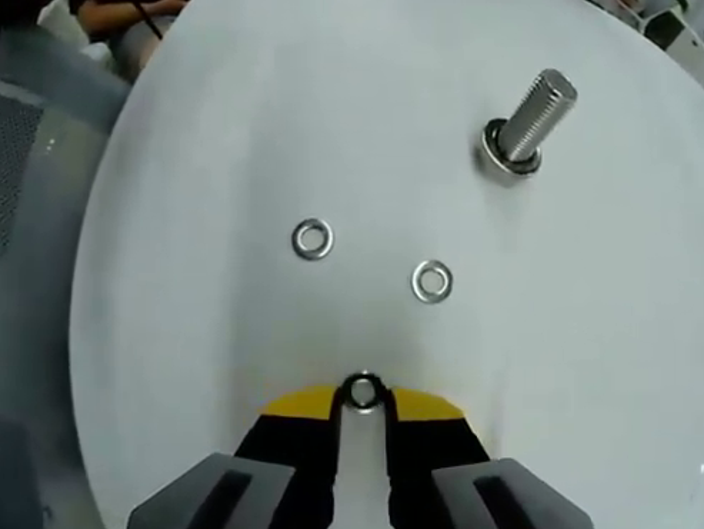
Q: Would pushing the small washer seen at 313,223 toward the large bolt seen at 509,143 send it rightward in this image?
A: yes
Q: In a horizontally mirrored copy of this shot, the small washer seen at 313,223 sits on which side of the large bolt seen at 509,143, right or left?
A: right
